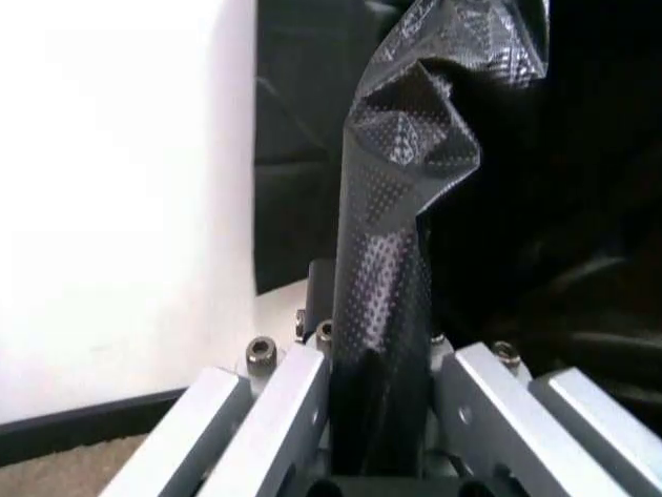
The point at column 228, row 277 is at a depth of 430 millimeters.
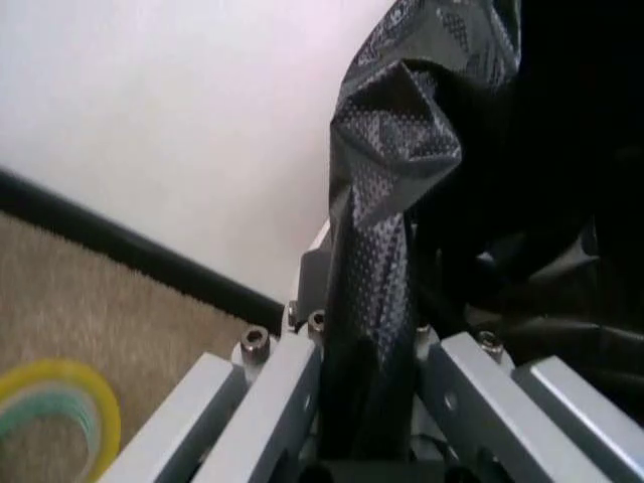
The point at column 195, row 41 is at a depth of 298 millimeters.
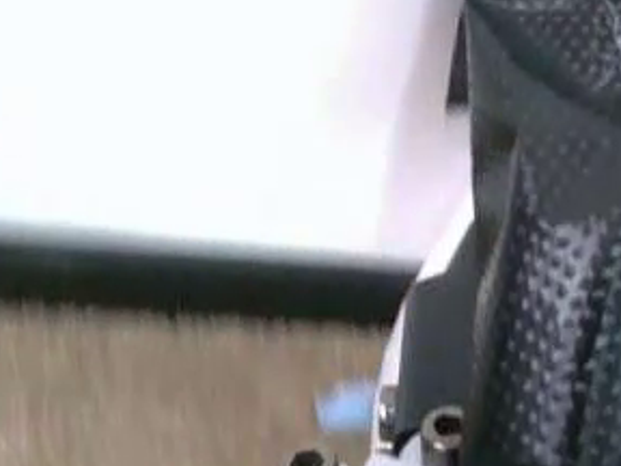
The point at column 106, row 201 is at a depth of 452 millimeters.
